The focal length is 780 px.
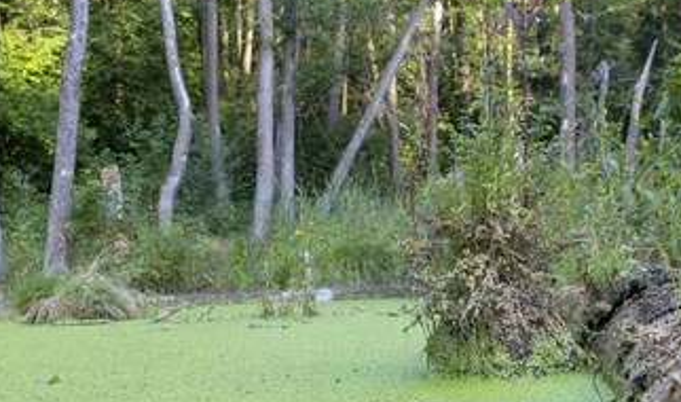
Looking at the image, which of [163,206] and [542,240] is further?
[163,206]

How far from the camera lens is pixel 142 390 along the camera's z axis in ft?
7.17

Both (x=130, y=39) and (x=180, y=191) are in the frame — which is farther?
(x=130, y=39)

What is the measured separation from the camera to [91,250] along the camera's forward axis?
7.54 meters

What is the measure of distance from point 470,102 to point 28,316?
316cm

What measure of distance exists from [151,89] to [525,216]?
12806 mm

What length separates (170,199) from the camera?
31.1 ft

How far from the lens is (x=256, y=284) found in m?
6.99

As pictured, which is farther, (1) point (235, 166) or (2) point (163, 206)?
(1) point (235, 166)

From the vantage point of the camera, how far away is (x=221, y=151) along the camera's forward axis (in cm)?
1128

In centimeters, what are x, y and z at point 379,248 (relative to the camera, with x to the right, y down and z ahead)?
(34, 43, 727)

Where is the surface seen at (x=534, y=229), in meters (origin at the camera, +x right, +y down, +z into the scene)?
(0.54, 0.08, 2.27)

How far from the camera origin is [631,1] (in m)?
18.9

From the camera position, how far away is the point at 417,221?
2.35m

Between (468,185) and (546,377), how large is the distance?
57 centimetres

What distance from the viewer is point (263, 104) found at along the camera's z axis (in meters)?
9.19

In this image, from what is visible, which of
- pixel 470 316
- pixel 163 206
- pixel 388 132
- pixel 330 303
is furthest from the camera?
pixel 388 132

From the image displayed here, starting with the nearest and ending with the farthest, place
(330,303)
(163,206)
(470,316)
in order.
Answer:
(470,316)
(330,303)
(163,206)

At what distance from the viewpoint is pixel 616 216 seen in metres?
2.65

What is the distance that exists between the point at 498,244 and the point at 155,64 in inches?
511

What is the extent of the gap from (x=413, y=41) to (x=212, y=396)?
10471 mm

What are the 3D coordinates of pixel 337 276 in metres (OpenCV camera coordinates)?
(-0.04, 0.67, 7.06)

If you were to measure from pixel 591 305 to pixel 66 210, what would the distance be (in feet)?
19.0
